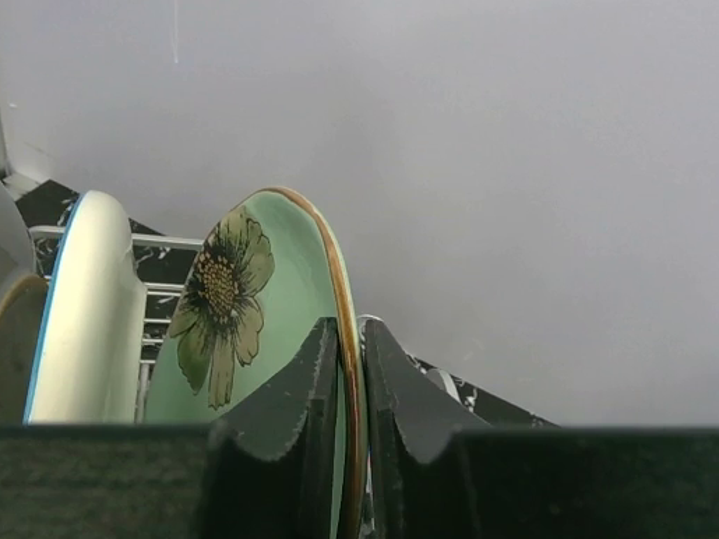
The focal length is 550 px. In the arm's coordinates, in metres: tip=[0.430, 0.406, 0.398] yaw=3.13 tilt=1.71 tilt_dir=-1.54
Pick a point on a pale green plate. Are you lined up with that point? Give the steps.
Pale green plate: pixel (268, 272)
Going straight down, the gripper lands at: (349, 332)
Offset right in the image ≈ -0.023 m
Offset up in the image ≈ 0.050 m
Image right, in the arm's axes = (cos(yaw), sin(yaw)) = (cos(3.13), sin(3.13)) = (-1.000, 0.012)
Image up, in the arm's axes = (-sin(yaw), cos(yaw)) = (-0.012, -1.000)
Move = offset right × image right + offset up × image up = -0.023 × (-1.000, 0.012) + 0.050 × (-0.012, -1.000) = (0.022, -0.050) m
New position = tip + move = (0.430, 0.406) + (0.022, -0.050) = (0.452, 0.356) m
Length of the move = √(0.022² + (-0.050)²) = 0.055 m
Lined up (within 0.02 m)? 0.055 ≥ 0.02, so no
